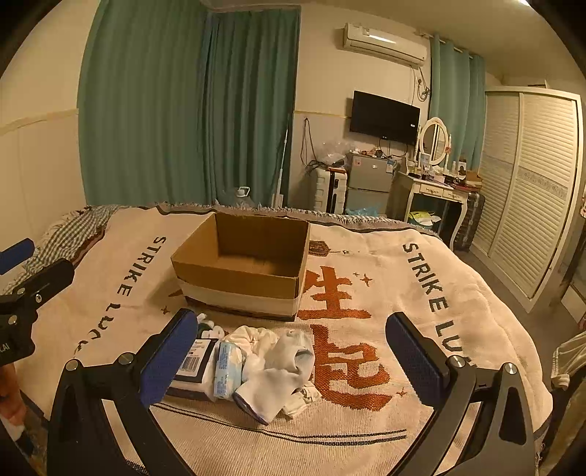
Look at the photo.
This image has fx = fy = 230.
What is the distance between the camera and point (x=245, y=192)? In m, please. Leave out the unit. 1.85
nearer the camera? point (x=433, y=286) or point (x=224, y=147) point (x=433, y=286)
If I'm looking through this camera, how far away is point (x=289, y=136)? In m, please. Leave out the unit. 2.06
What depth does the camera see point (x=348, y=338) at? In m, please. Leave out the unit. 0.35
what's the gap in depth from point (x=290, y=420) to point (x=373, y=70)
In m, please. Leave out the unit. 1.43
